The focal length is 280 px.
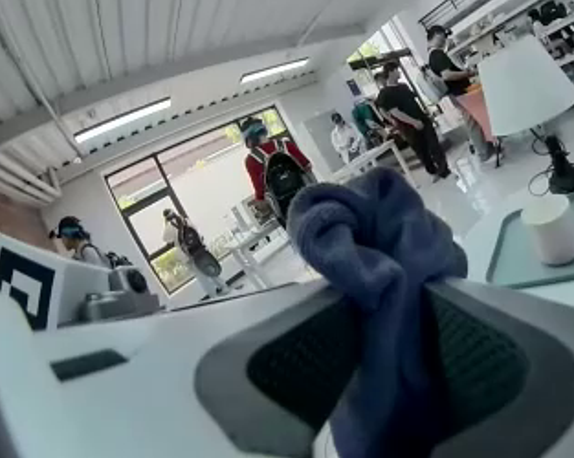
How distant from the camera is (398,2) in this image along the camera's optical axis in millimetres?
2931

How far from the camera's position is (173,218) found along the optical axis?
13.685 ft

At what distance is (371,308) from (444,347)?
0.102ft

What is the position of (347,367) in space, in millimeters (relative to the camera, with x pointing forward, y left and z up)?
(114, -21, -58)

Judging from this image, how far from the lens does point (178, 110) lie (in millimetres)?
4382

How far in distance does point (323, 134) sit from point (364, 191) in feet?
15.180

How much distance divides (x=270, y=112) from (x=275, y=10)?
2172 millimetres

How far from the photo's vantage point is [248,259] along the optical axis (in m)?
2.240

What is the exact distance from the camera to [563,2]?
4.314 feet

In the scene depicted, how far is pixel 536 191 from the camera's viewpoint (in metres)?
0.492

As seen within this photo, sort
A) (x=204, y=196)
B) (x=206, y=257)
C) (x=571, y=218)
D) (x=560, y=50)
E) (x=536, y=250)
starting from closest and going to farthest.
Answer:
(x=571, y=218) → (x=536, y=250) → (x=560, y=50) → (x=206, y=257) → (x=204, y=196)

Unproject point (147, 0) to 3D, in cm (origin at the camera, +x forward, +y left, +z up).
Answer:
(187.9, 134.7, 174.3)

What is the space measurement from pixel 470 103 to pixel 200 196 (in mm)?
4292

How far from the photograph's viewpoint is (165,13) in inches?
84.01

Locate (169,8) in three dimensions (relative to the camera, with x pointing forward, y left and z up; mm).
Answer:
(2075, 1232, 1842)

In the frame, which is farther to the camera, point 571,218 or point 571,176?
point 571,176

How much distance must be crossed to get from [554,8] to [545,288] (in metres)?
3.689

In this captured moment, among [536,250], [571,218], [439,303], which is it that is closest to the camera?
[439,303]

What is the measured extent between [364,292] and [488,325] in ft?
0.145

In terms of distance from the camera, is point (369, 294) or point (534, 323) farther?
point (369, 294)

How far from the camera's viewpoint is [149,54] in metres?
2.648

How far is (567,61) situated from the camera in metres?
1.565
